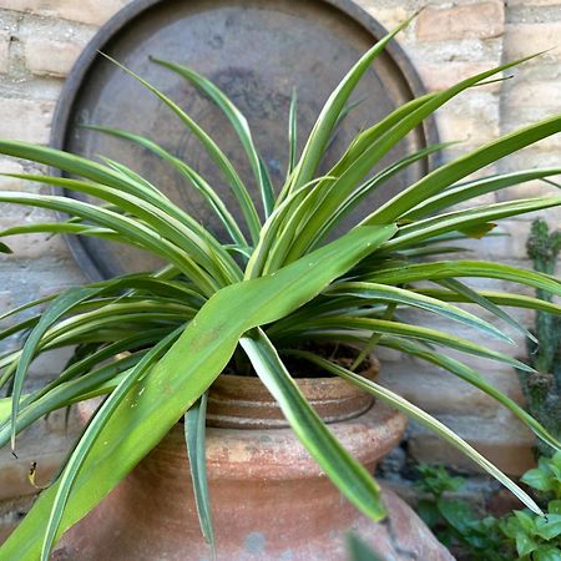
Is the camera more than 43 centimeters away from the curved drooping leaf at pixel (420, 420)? yes
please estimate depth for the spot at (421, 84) Estimated at 140.5 centimeters.
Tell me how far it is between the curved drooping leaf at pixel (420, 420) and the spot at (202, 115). They're about 65.5 centimeters apart.
